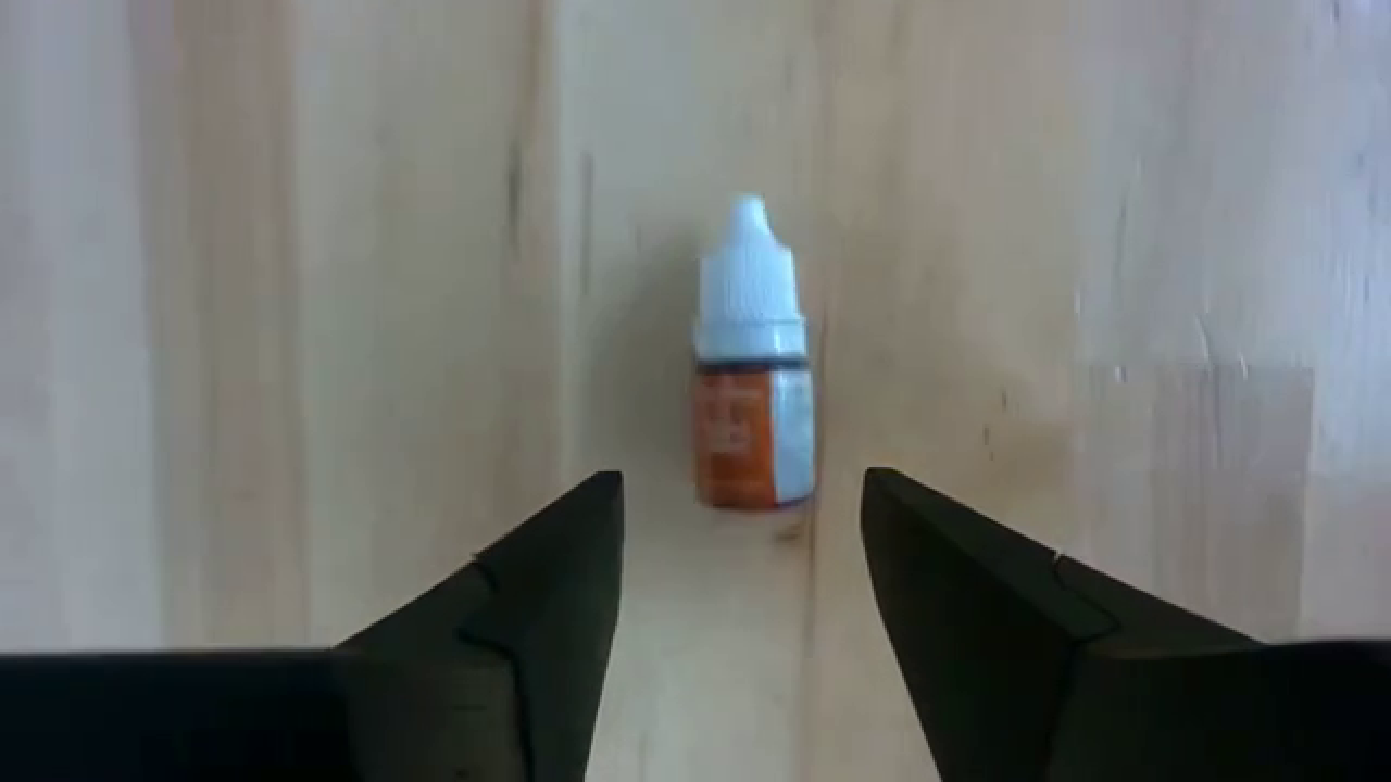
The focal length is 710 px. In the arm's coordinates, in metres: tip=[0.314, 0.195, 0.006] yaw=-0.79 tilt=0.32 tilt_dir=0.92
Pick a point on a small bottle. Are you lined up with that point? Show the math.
Small bottle: at (753, 413)
Where the gripper would land: (760, 508)
Error right in the picture ≈ -0.001 m
Error up in the picture ≈ 0.016 m
Picture right, in the arm's axes = (cos(yaw), sin(yaw)) = (cos(-0.79), sin(-0.79)) = (0.704, -0.710)
Picture up, in the arm's axes = (-sin(yaw), cos(yaw)) = (0.710, 0.704)
Move = error right × picture right + error up × picture up = -0.001 × (0.704, -0.710) + 0.016 × (0.710, 0.704) = (0.011, 0.012) m
Goal = tip + move = (0.314, 0.195) + (0.011, 0.012) = (0.325, 0.207) m
Length of the move = √(0.011² + 0.012²) = 0.016 m
Lined up (within 0.02 m)? 0.016 < 0.02, so yes
